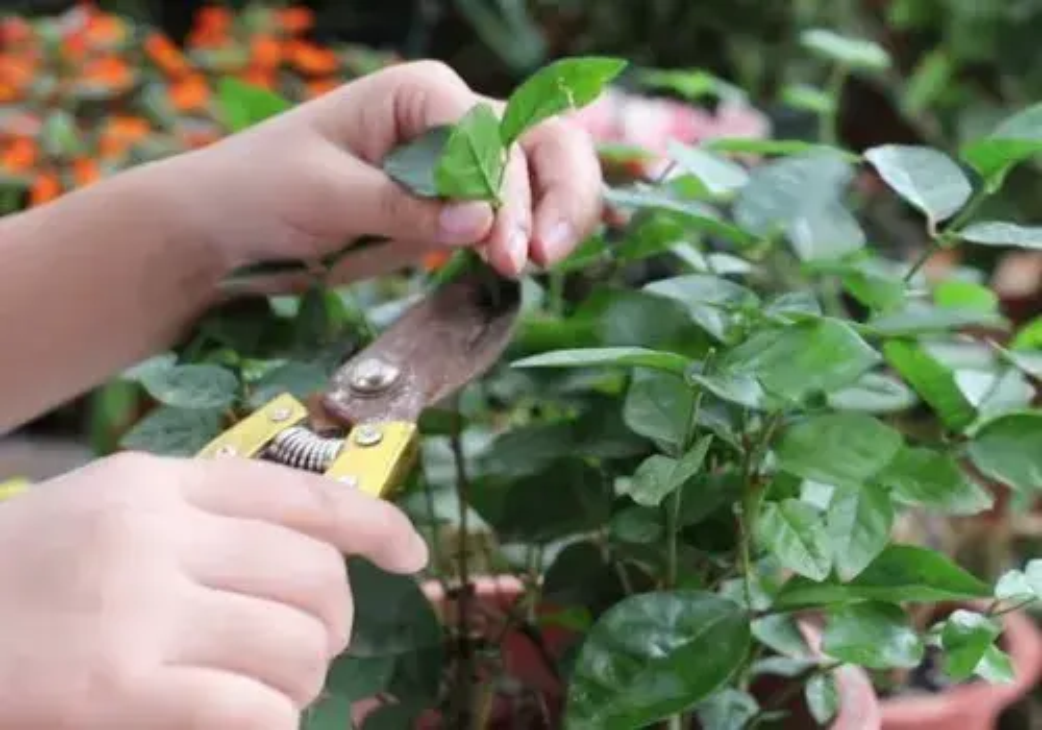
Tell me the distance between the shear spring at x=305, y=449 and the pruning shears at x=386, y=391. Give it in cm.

Approx. 4.9 centimeters

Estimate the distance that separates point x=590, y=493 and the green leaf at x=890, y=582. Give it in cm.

Approx. 12.4 centimeters

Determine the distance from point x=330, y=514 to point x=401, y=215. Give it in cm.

Approx. 17.4 centimeters

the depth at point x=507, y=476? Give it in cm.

Approx. 89.9 centimeters

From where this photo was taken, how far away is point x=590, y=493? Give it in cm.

Approx. 87.4 centimeters

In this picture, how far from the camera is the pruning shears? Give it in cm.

Approx. 79.3 centimeters

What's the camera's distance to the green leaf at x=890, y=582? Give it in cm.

Approx. 79.2 centimeters

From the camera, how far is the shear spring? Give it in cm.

Approx. 75.1 centimeters

